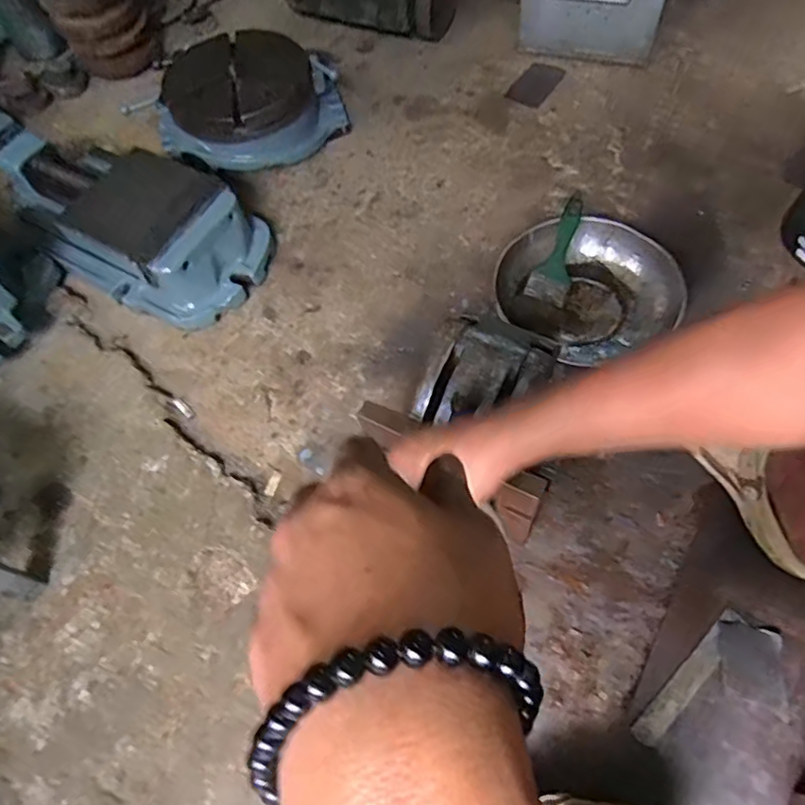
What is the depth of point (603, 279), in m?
0.78
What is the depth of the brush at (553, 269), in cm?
82.6
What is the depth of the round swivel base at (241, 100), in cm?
101.6
